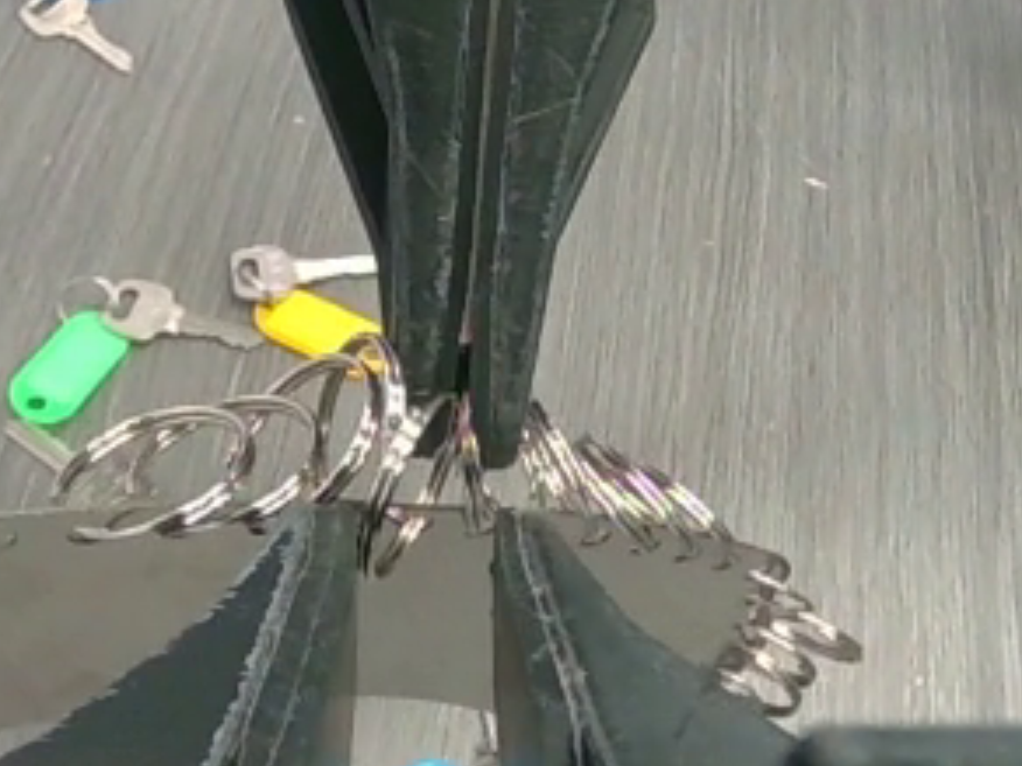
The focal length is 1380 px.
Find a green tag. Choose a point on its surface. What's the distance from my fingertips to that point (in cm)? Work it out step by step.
Where the fingertips would meet: pixel (420, 536), depth ≈ 14.9 cm
Green tag: pixel (78, 358), depth ≈ 43.8 cm
Ahead = object depth - fingertip depth = 43.8 - 14.9 = 28.9 cm
Right of the fingertips ≈ -11.5 cm
Down from the fingertips ≈ -2.1 cm
Distance = √(ahead² + right² + down²) = √(28.9² + (-11.5)² + (-2.1)²) = 31.2 cm
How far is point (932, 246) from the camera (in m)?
0.500
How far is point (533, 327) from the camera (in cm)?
15.5
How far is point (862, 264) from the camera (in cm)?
49.3
